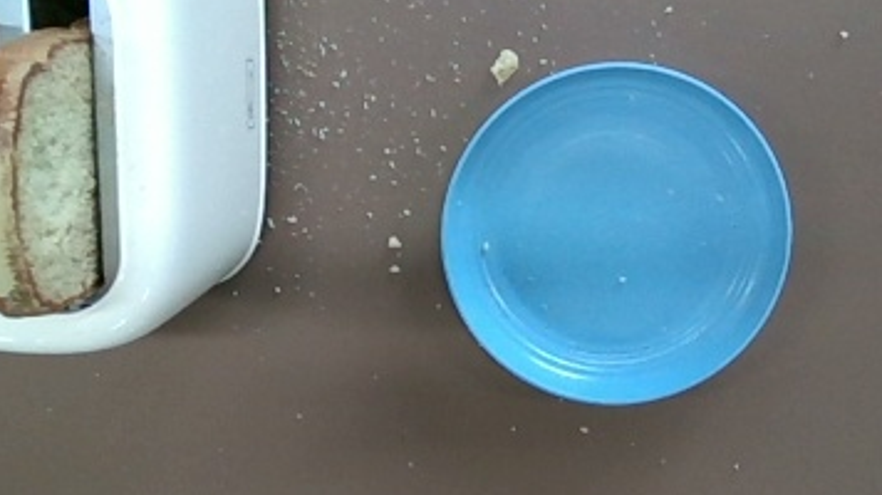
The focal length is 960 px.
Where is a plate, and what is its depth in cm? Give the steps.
Pixel: (618, 206)
Opposite edges: (495, 355), (740, 110)
Apparent size = sqrt((740 - 495)**2 + (355 - 110)**2) = 346 px
True size ~ 19.7 cm
Depth = focal length * true size / apparent size = 960 * 19.7 / 346 = 54.7 cm
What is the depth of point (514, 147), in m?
0.547
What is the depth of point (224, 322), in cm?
58.0
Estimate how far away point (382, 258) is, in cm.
57.1
